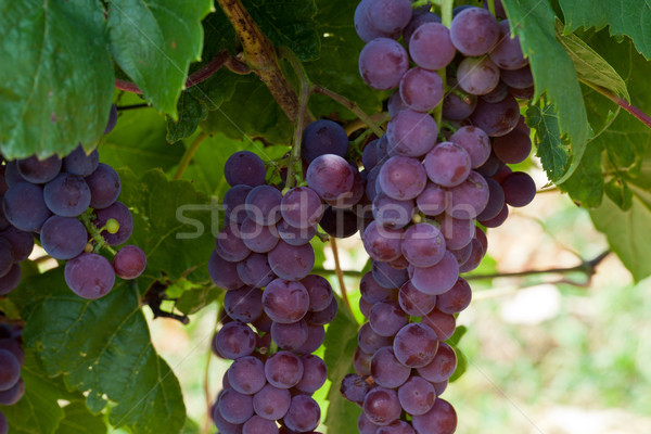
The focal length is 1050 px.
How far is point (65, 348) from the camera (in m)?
0.457
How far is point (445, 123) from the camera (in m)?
0.342
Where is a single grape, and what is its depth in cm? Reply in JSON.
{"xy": [383, 63], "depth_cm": 33.7}
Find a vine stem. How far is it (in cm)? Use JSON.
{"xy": [298, 118], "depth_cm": 37.4}
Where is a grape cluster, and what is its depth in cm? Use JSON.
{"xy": [282, 301], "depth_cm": 36.5}
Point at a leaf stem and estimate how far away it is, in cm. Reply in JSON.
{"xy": [340, 273], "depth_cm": 48.9}
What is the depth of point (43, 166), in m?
0.344
